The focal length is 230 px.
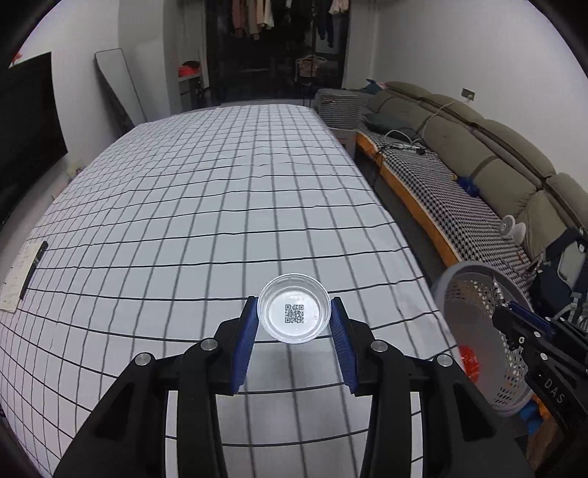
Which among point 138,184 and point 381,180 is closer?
point 138,184

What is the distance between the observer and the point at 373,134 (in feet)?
4.840

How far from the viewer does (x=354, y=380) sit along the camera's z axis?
0.209 ft

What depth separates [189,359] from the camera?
6.4cm

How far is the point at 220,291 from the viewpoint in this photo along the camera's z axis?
0.726ft

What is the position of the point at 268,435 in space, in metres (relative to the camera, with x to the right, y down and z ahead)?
(-0.021, 0.147, 0.129)

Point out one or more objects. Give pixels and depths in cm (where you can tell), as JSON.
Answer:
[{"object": "checked tablecloth", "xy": [206, 206], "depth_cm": 32.0}, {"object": "clear plastic lid", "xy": [293, 313]}]

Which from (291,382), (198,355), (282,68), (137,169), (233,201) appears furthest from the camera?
(282,68)

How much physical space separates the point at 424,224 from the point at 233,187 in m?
0.932

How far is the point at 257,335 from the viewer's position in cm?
19.1

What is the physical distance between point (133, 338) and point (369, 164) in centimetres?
162.8

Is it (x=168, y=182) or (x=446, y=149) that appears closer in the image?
(x=168, y=182)

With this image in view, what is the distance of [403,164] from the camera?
113.0 centimetres

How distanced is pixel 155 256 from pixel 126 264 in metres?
0.047

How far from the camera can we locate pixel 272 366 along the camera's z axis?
17.2 centimetres

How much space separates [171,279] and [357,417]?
0.764ft

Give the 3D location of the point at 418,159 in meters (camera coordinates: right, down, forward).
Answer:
(0.807, -0.566, 1.226)

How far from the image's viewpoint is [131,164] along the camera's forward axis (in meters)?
0.450
